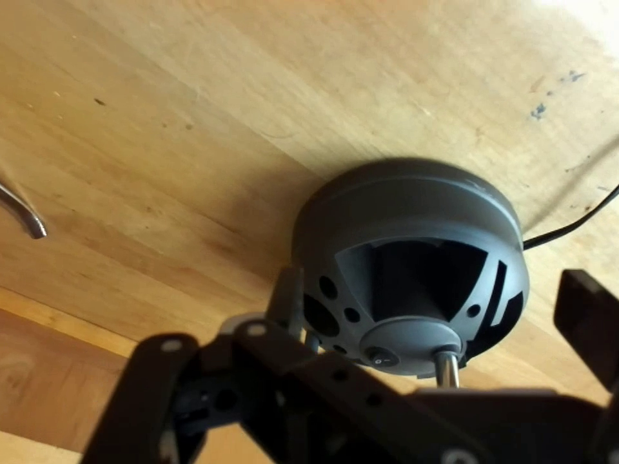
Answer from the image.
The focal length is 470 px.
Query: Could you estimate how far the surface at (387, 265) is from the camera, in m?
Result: It's about 0.314 m away.
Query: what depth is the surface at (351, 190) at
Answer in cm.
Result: About 30.1 cm from the camera.
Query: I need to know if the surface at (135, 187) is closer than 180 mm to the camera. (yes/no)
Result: no
